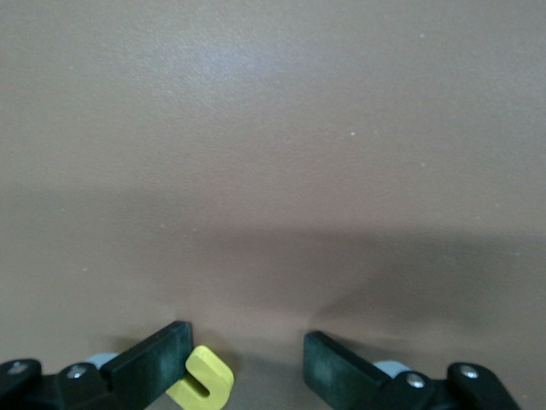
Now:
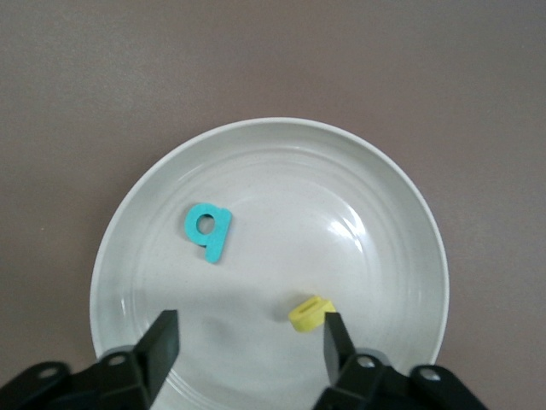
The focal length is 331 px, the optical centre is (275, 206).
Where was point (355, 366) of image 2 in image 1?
on the gripper
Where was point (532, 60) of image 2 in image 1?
out of view
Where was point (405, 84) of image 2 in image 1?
out of view
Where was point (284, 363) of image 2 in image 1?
out of view
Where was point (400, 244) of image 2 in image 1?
out of view
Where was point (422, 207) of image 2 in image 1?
out of view
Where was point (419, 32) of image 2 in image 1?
out of view
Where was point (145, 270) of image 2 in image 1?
out of view
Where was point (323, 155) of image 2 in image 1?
out of view
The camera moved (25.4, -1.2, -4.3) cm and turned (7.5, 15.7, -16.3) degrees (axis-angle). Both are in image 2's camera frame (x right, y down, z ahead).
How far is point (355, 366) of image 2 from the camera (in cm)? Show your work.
Same point in image 1: it moves with the camera, so can't triangulate
Depth ≈ 10.9 cm
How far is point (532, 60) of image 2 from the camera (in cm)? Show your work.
Same point in image 1: out of view, so can't triangulate
Depth ≈ 22.8 cm
